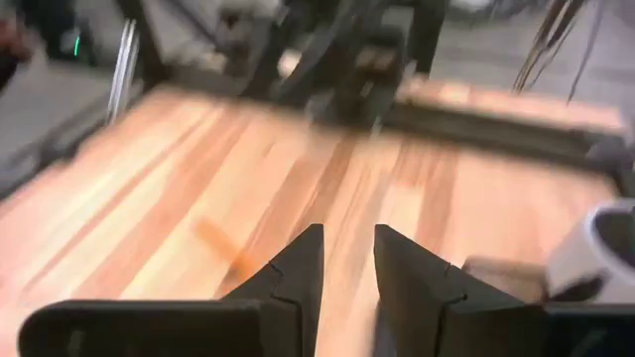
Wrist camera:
what is distance of point column 555, row 276 to the camera
[a] 31.2 centimeters [b] 15.4 centimeters [c] 21.9 centimeters
a

Estimate the distance that separates point column 191, row 225 and point column 555, row 276.
[a] 92.9 centimeters [b] 38.8 centimeters [c] 60.0 centimeters
b

What depth does the camera see point column 97, row 234 at?
[a] 21.4 centimeters [b] 36.7 centimeters
b

Depth order question: does point column 191, row 225 come after point column 511, row 274 going away from the camera?
[a] No [b] Yes
b

